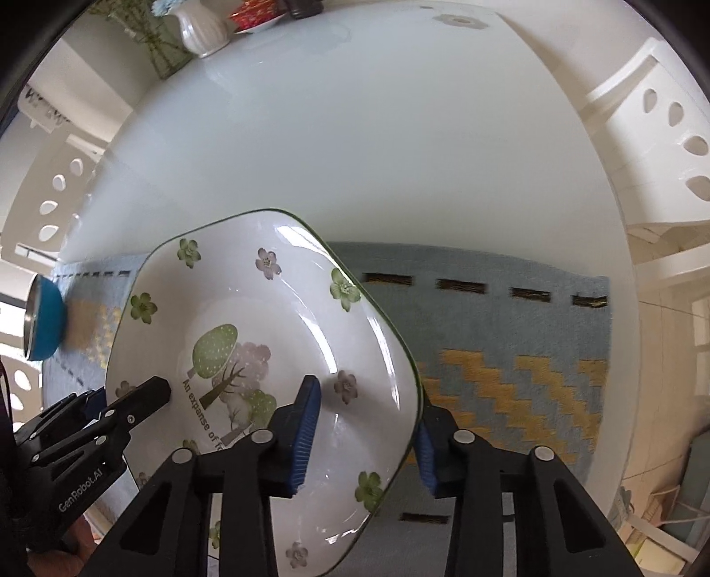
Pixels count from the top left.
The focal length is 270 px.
Need depth of the point at 459,145 from the camera.
Answer:
151 mm
whats closer to the camera the point at 391,220 or the point at 264,462
Answer:
The point at 264,462
Camera-to-point at 220,344 range?
Answer:
143 mm
Let me know whether the point at 415,467 is farther from the camera than 49 mm.
Answer:
Yes
Is the gap between the camera and the point at 478,350 smaller than 200 mm?
Answer:
Yes
Tell me the distance between the camera and the point at 468,262.
Answer:
136 mm
